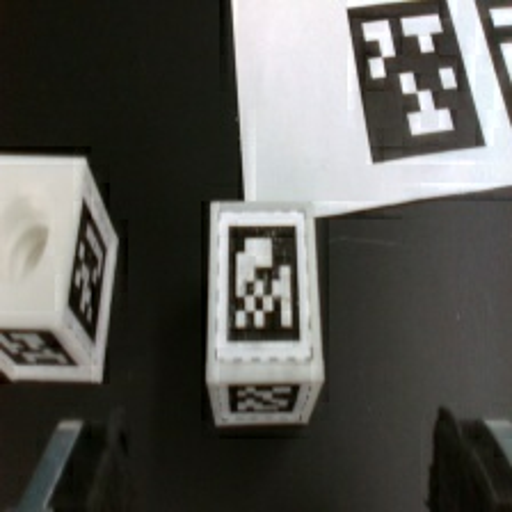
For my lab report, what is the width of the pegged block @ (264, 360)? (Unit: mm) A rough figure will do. 30 mm
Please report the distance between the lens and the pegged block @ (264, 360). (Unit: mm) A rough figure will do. 95 mm
